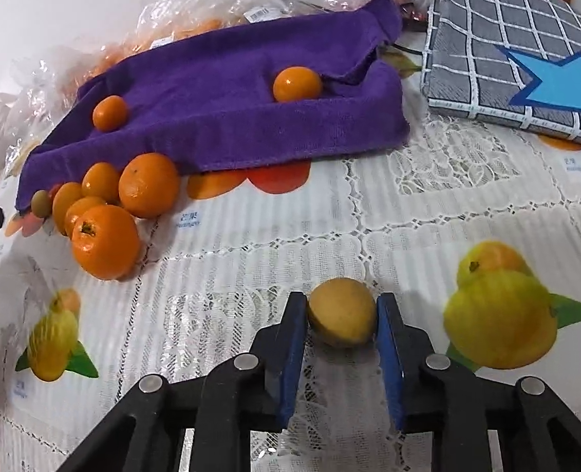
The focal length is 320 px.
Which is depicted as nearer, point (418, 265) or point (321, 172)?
point (418, 265)

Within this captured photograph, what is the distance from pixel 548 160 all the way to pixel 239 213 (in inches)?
7.67

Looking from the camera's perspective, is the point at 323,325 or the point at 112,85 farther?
the point at 112,85

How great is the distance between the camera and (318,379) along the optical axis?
0.11 meters

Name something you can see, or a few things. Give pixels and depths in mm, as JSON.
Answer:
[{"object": "grey checked cushion", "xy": [541, 61], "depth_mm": 183}, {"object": "small yellow fruit", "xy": [342, 318], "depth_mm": 106}]

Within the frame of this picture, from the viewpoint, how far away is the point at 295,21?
288mm

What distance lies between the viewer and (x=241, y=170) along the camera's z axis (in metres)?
0.20

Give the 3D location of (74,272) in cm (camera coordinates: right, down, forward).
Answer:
(-14.9, 2.6, 17.9)

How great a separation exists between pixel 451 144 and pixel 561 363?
5.55 inches

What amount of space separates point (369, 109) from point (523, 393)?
151 mm

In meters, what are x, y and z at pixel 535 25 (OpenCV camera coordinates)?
(0.249, -0.226, 0.202)

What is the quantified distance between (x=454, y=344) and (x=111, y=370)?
160mm

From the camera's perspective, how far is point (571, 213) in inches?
4.90

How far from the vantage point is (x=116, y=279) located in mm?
167

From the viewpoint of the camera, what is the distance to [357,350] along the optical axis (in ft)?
0.38

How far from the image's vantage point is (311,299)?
0.383ft

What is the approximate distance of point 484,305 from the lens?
4.47 inches
